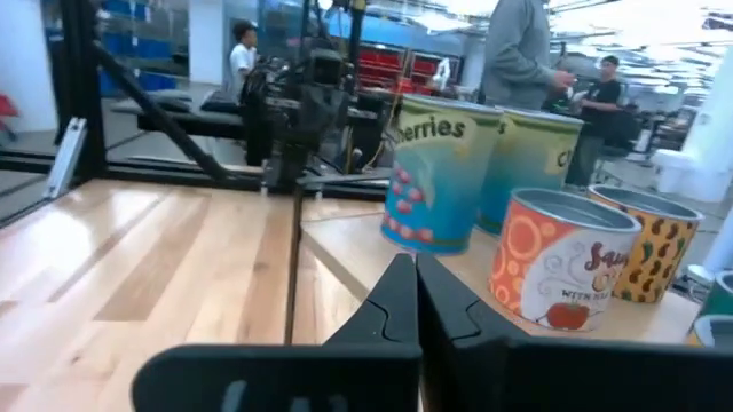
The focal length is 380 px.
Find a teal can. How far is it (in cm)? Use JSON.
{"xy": [449, 127], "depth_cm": 22.1}
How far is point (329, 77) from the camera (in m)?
0.576
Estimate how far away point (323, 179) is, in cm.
77.9
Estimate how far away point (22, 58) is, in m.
3.226
